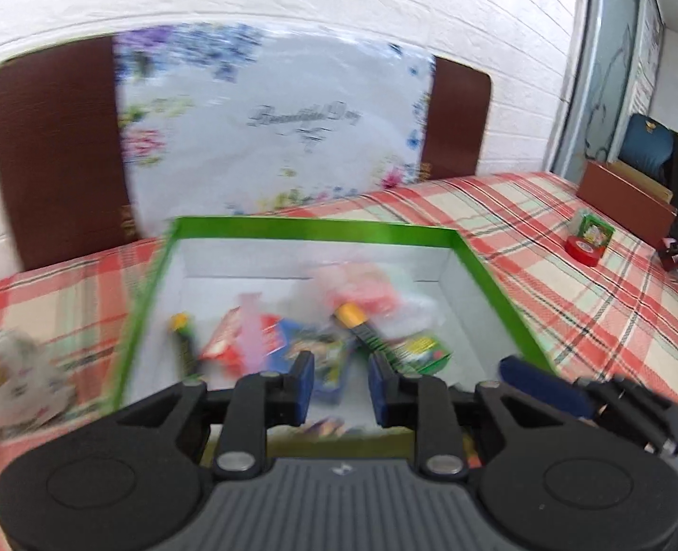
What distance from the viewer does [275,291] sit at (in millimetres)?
334

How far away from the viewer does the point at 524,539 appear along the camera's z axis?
0.121 feet

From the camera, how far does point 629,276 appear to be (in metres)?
0.477

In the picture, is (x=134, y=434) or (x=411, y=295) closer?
(x=134, y=434)

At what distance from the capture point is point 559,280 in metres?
0.426

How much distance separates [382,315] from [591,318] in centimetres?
30.6

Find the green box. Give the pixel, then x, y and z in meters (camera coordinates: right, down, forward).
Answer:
(491, 285), at (0.133, 0.008, 0.288)

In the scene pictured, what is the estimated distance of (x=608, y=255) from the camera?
1.740 ft

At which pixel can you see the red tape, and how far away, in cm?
[584, 250], 48.8 cm

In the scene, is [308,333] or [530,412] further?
[308,333]

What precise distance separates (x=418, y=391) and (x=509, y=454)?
0.039 metres

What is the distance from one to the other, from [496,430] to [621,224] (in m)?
0.930

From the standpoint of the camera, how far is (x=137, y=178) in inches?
13.74

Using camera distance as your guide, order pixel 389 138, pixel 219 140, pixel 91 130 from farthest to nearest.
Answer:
pixel 389 138
pixel 219 140
pixel 91 130

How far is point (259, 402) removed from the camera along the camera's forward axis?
84 millimetres

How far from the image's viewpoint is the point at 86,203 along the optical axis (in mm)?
325

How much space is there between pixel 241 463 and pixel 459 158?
733mm

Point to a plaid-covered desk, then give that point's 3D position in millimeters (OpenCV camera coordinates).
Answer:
[563,275], at (325, 0, 440)

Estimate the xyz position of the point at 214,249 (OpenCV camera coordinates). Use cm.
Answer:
(-11.6, -2.5, 31.6)

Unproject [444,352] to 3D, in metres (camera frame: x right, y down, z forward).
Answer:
(0.086, 0.063, 0.277)
